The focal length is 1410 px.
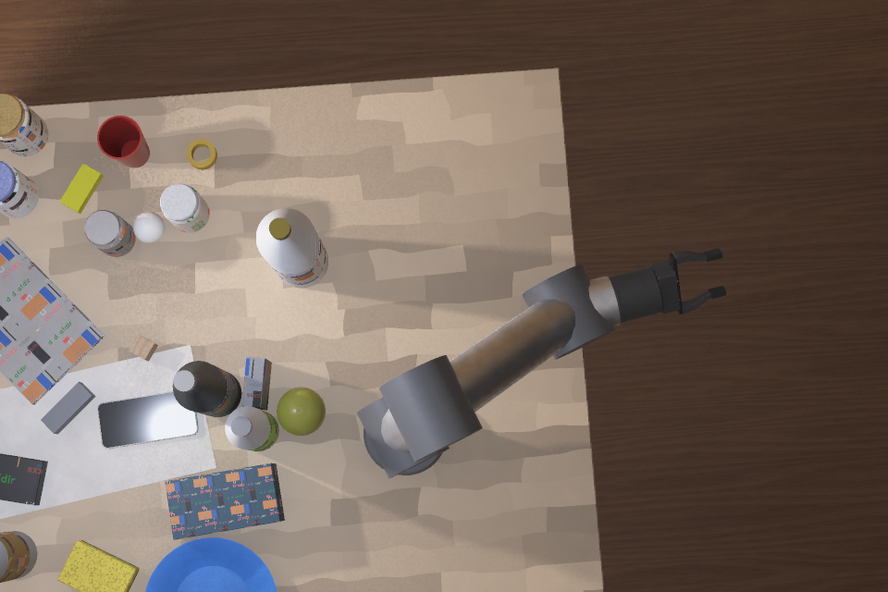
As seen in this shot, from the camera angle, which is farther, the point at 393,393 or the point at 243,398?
the point at 243,398

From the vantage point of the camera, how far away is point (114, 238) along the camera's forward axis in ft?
7.248

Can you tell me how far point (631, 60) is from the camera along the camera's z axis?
10.295 feet

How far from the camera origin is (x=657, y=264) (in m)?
2.140

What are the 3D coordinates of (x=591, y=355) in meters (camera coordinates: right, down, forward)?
(0.319, 0.129, 3.053)

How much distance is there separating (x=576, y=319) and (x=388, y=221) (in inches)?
15.81

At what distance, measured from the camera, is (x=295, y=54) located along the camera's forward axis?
3142 millimetres

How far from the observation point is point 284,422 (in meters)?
2.218

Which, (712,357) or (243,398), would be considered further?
(712,357)

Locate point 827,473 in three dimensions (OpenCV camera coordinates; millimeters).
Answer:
(821, 379, 3019)

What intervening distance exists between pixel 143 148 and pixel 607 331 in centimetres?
79.7

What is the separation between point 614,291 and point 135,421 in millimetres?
796

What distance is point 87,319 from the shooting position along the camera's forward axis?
2284 millimetres

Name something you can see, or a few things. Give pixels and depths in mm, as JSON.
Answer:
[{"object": "block", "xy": [143, 348], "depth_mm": 2262}, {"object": "box", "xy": [256, 383], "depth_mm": 2201}]

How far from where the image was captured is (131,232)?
228.4 cm

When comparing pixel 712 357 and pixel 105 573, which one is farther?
pixel 712 357

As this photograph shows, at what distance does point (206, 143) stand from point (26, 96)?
0.993m

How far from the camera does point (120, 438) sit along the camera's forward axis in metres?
2.266
